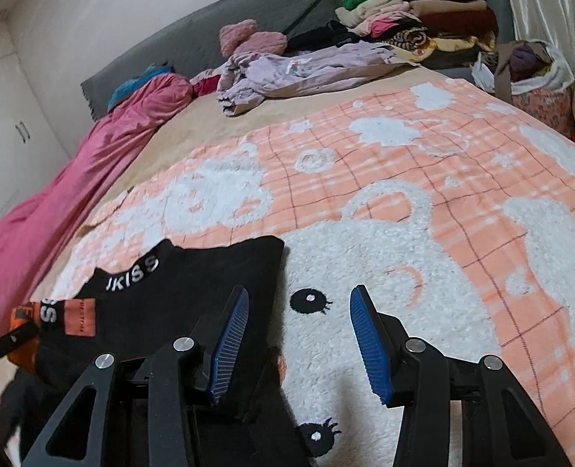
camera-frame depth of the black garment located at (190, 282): 0.264 metres.
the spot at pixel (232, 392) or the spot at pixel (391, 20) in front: The spot at pixel (232, 392).
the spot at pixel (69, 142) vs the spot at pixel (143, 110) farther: The spot at pixel (69, 142).
